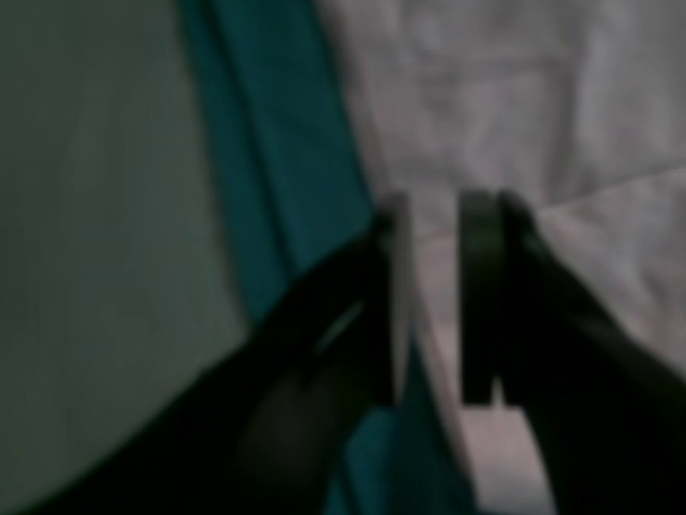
### Can you tell me whether point <507, 101> or point <99, 406> is closer to the camera?
point <507, 101>

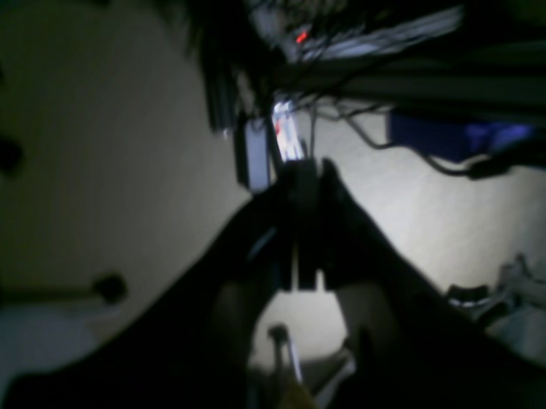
### Can you tell me whether point <301, 357> or point <81, 66> is closer to the camera?
point <81, 66>

